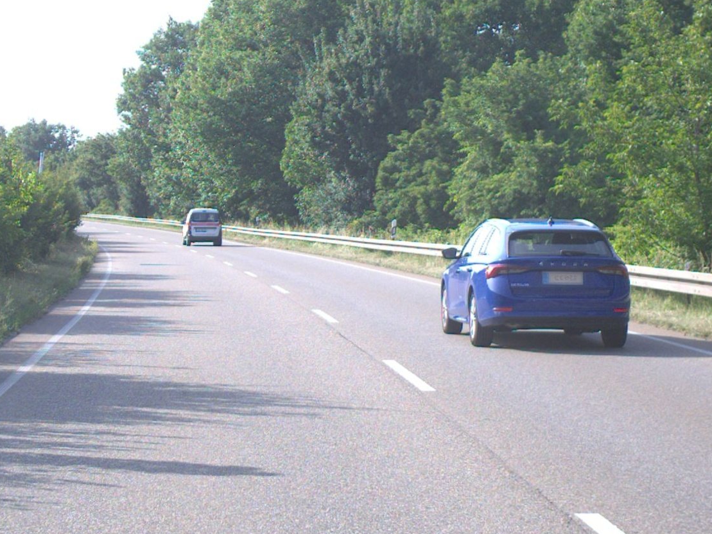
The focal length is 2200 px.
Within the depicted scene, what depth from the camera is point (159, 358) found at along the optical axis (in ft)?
73.8

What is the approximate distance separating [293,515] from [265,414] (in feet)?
17.5

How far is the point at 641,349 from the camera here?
24568 mm

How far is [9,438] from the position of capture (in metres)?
14.6

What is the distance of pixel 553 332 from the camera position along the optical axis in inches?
923

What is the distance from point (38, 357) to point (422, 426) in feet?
25.6

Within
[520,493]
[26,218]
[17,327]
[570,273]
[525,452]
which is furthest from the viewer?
[26,218]

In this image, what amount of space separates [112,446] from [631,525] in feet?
14.2

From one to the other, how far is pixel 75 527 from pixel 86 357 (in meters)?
12.2

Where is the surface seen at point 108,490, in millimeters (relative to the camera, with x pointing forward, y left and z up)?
(12039, 1357, -1215)

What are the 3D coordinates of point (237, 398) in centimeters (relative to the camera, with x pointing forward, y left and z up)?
(1790, 96, -106)

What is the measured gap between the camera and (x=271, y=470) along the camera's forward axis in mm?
12969

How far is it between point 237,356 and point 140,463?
9654 mm

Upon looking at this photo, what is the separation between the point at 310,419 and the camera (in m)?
16.1

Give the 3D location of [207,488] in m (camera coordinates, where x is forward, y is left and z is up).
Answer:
(12.05, 0.81, -1.21)

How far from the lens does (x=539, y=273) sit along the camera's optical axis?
23.3 m

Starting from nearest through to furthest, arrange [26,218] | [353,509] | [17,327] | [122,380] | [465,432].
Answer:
[353,509] < [465,432] < [122,380] < [17,327] < [26,218]

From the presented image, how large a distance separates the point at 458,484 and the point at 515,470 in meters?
0.90

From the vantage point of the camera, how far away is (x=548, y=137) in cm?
6777

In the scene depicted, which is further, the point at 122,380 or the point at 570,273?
the point at 570,273

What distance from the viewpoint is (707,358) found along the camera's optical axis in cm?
2330

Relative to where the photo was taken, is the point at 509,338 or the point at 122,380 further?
the point at 509,338

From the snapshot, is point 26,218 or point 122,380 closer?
point 122,380
